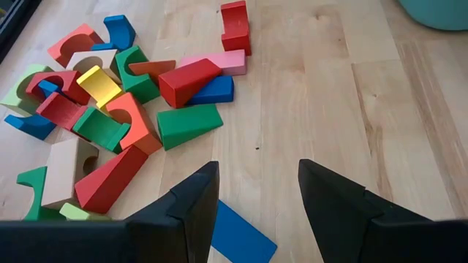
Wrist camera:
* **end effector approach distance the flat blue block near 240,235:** 4.5 cm
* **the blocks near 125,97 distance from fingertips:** 18.6 cm
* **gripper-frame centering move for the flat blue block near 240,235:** 0.7 cm left, 7.8 cm down
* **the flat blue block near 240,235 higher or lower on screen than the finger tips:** lower
